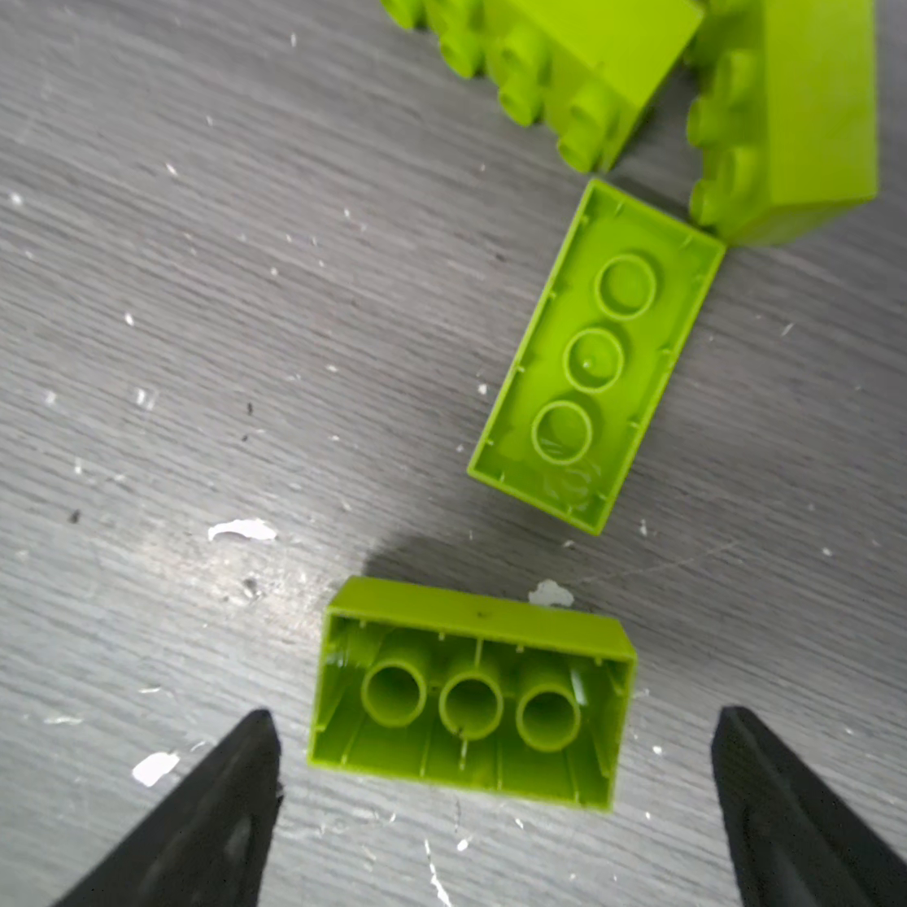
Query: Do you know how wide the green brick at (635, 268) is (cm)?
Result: That'd be about 3 centimetres.
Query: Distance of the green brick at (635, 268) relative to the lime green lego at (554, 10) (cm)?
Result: Just about 5 centimetres.
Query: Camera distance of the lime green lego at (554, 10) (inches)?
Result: Looks like 4 inches.
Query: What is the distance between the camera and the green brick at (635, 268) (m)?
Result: 0.12 metres.
